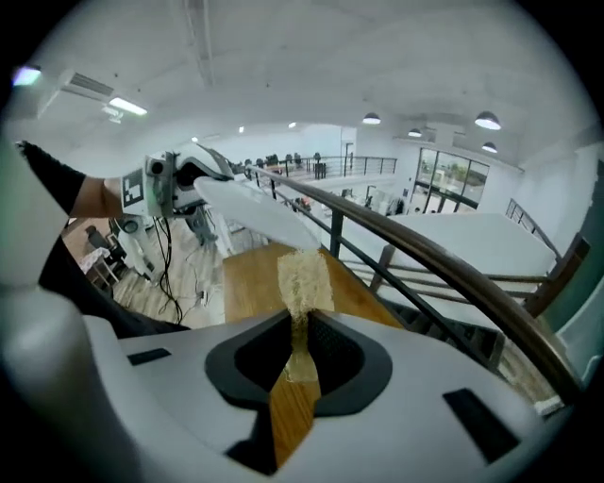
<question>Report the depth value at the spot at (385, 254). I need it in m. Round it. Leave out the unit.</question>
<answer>2.11</answer>
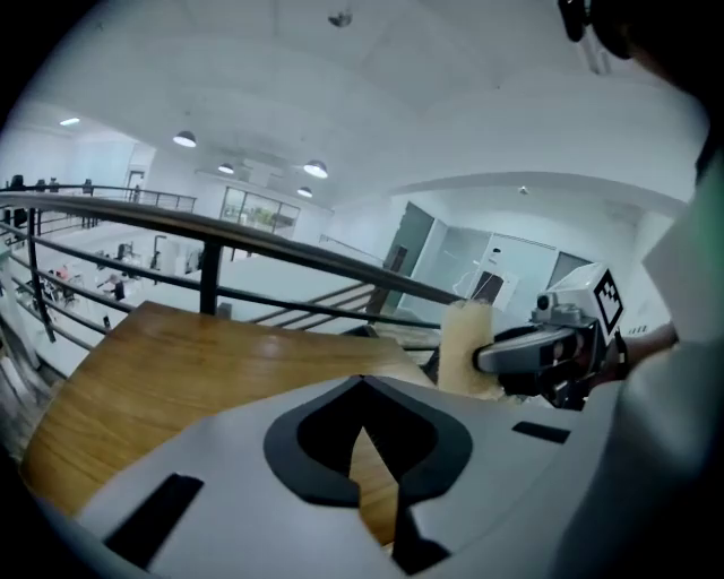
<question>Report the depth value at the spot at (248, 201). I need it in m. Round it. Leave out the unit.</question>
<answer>5.34</answer>
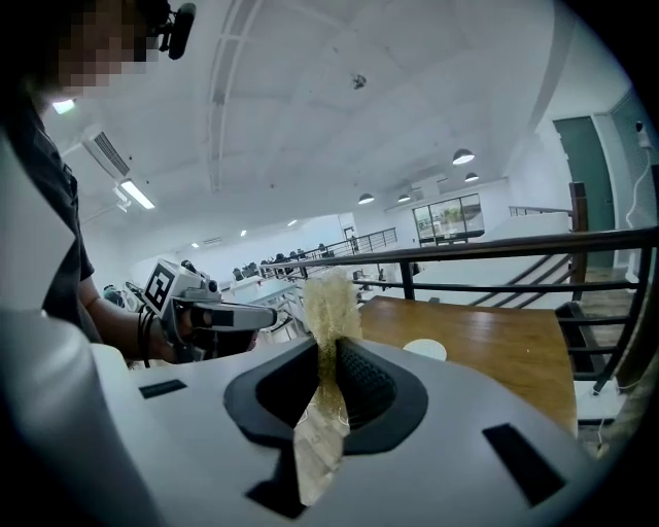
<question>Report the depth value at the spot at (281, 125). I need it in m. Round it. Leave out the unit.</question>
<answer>2.39</answer>
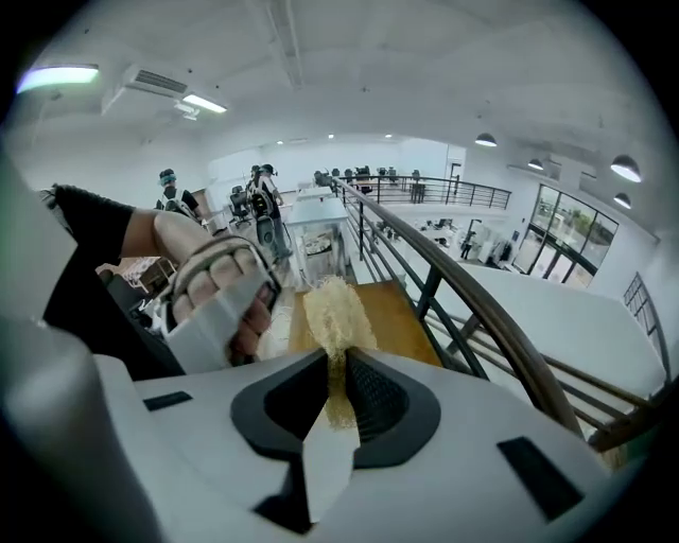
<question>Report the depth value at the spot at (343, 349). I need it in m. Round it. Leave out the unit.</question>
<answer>0.10</answer>
